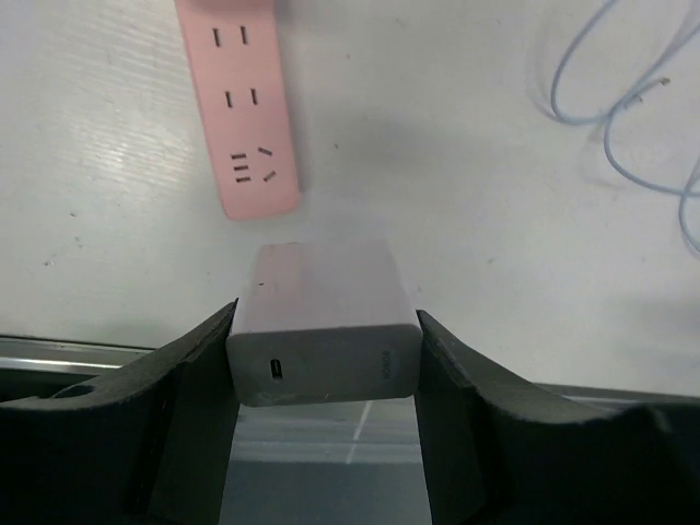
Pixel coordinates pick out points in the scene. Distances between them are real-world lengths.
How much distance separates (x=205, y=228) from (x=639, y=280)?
360 mm

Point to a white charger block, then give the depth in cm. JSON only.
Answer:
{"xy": [323, 317], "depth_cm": 11.6}

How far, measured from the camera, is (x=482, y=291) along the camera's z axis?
338 millimetres

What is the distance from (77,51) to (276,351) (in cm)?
20.4

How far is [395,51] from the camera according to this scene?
247 mm

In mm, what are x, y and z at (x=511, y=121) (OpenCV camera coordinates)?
(108, -95, 281)

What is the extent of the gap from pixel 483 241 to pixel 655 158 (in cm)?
14.5

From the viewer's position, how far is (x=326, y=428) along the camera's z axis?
0.36m

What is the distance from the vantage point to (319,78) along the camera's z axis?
0.802 ft

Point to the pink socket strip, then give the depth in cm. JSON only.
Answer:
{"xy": [251, 131], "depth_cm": 22.3}

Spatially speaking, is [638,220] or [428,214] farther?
[638,220]

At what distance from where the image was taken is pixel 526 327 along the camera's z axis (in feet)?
1.20

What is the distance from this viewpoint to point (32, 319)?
26.9 cm

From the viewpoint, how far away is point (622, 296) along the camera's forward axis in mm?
374

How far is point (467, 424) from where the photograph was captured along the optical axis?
7.7 cm

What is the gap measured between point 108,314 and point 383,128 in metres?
0.21

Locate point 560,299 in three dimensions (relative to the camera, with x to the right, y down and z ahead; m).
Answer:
(0.179, 0.029, 0.359)

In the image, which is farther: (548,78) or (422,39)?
(548,78)

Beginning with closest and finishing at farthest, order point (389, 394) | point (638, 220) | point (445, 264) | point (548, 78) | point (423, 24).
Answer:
point (389, 394) → point (423, 24) → point (548, 78) → point (445, 264) → point (638, 220)
